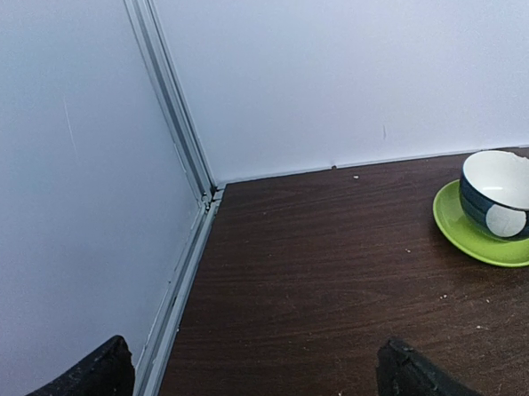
- What's the straight-line gap from fingertip to the aluminium strip near column 173, row 292?
- approx. 253 mm
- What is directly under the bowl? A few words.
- a green plate
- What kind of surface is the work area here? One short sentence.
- It's a dark brown wood-grain tabletop with pale panels around it.
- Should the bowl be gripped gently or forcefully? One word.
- Gently
